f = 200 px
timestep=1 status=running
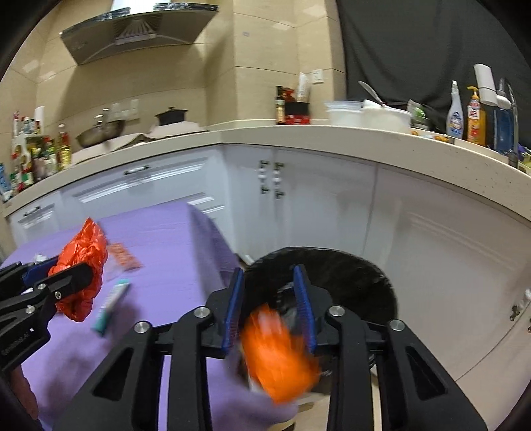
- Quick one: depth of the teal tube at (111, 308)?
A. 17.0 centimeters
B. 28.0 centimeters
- A.
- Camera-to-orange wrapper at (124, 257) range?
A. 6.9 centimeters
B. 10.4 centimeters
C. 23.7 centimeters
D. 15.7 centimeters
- C.
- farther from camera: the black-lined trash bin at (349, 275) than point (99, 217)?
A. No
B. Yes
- A.
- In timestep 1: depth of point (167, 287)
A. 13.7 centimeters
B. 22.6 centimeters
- B.
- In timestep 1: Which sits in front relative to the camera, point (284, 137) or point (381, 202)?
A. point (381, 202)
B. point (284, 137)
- A.
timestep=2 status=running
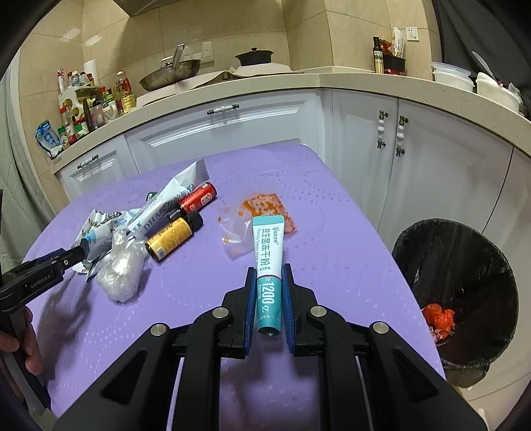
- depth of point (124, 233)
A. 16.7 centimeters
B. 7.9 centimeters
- A.
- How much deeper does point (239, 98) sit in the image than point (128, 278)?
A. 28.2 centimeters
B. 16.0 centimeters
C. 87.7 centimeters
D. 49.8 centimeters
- D.
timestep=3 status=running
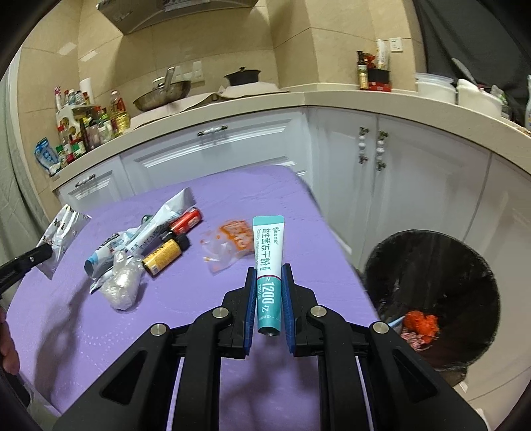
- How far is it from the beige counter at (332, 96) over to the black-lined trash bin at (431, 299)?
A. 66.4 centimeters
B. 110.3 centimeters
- A.
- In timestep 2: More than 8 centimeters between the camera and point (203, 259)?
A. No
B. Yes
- B.
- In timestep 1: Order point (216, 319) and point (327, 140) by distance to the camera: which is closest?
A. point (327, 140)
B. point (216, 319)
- B.
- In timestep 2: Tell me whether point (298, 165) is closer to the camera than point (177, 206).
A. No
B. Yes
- A.
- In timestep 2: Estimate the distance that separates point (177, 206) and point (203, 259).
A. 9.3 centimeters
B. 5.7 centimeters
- A.
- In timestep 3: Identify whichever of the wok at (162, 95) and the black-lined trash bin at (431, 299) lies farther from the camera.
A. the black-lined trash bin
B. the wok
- B.
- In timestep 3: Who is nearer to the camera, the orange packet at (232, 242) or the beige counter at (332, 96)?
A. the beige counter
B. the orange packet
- B.
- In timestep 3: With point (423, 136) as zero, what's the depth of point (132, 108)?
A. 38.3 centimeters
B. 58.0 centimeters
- B.
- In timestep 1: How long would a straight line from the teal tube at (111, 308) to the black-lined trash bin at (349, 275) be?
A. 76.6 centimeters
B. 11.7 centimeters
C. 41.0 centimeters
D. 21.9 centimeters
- C.
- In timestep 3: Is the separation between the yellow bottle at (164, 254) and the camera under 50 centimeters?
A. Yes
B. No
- A.
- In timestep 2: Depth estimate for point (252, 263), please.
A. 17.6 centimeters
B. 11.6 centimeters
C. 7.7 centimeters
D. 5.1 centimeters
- A.
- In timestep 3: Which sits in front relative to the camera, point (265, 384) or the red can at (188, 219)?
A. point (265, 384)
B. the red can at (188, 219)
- A.
